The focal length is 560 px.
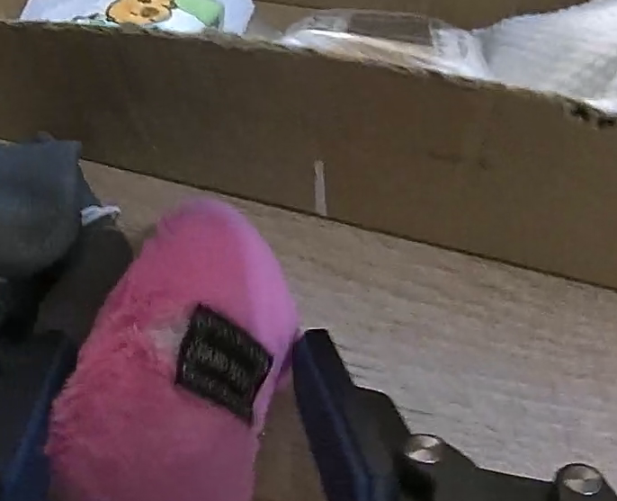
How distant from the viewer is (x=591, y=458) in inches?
5.03

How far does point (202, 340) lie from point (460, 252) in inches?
3.63

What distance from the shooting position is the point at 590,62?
0.436ft

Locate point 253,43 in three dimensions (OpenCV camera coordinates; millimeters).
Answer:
(-11, -43, 111)

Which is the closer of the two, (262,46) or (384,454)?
(384,454)

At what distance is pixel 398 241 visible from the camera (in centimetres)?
16.6

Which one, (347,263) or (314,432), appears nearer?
(314,432)

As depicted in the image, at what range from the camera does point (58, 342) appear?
0.326ft

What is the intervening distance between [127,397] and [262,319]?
0.034 m

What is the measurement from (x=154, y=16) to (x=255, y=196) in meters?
0.077

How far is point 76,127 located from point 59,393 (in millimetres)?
103

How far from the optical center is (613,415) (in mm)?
134

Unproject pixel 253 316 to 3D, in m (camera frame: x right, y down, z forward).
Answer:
(-0.011, 0.013, 0.112)

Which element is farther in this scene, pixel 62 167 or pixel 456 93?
pixel 62 167

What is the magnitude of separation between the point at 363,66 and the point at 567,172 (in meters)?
0.054

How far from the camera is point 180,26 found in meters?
0.178

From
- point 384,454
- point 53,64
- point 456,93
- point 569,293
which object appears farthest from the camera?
point 569,293

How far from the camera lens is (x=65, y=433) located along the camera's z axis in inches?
3.32

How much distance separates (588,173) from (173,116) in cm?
10.6

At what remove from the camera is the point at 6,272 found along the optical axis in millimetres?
116

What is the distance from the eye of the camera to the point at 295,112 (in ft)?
0.416

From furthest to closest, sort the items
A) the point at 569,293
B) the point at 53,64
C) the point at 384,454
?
1. the point at 569,293
2. the point at 53,64
3. the point at 384,454

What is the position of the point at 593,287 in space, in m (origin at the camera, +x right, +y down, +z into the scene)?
(0.089, 0.013, 0.156)
